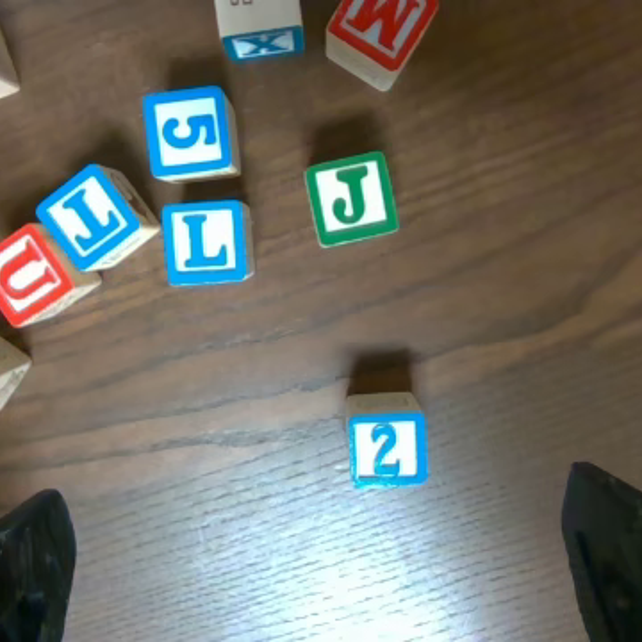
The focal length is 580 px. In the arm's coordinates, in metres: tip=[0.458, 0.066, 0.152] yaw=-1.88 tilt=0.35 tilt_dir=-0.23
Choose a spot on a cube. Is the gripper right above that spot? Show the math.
Cube: pixel (384, 416)
Going straight down, the gripper lands at: (313, 369)
Offset right in the image ≈ 0.027 m
Offset up in the image ≈ -0.013 m
Image right, in the arm's axes = (cos(yaw), sin(yaw)) = (cos(-1.88), sin(-1.88)) = (-0.304, -0.953)
Image up, in the arm's axes = (-sin(yaw), cos(yaw)) = (0.953, -0.304)
Move = offset right × image right + offset up × image up = 0.027 × (-0.304, -0.953) + (-0.013) × (0.953, -0.304) = (-0.021, -0.022) m
Target = tip + move = (0.458, 0.066) + (-0.021, -0.022) = (0.437, 0.044) m
Distance to move = √((-0.021)² + (-0.022)²) = 0.030 m
Lined up (within 0.02 m)? 0.030 ≥ 0.02, so no
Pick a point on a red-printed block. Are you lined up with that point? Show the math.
Red-printed block: pixel (34, 284)
Going straight down, the gripper lands at: (313, 369)
Offset right in the image ≈ -0.106 m
Offset up in the image ≈ 0.037 m
Image right, in the arm's axes = (cos(yaw), sin(yaw)) = (cos(-1.88), sin(-1.88)) = (-0.304, -0.953)
Image up, in the arm's axes = (-sin(yaw), cos(yaw)) = (0.953, -0.304)
Move = offset right × image right + offset up × image up = -0.106 × (-0.304, -0.953) + 0.037 × (0.953, -0.304) = (0.067, 0.090) m
Target = tip + move = (0.458, 0.066) + (0.067, 0.090) = (0.525, 0.156) m
Distance to move = √(0.067² + 0.090²) = 0.112 m
Lined up (within 0.02 m)? 0.112 ≥ 0.02, so no
